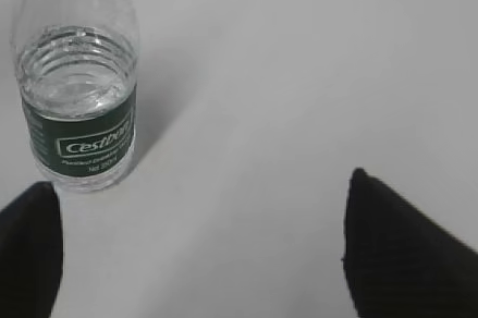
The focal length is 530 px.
**what's the side-to-side gap from the fingers to the bottle at (77, 77)
Answer in centimetres.**
left: 5.4 cm

**Is the bottle at (77, 77) still farther away than 7 cm along the line the tool tip is pointing? Yes or no?**
yes

